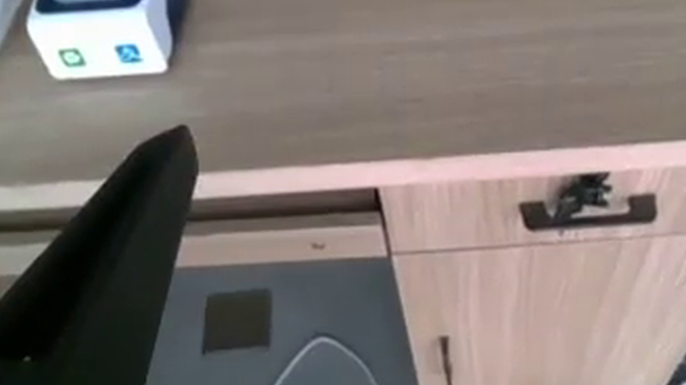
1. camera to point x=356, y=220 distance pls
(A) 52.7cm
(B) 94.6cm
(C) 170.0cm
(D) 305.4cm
A
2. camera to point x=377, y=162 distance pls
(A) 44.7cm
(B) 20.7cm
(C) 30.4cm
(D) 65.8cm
A
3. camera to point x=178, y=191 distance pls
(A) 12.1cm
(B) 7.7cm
A
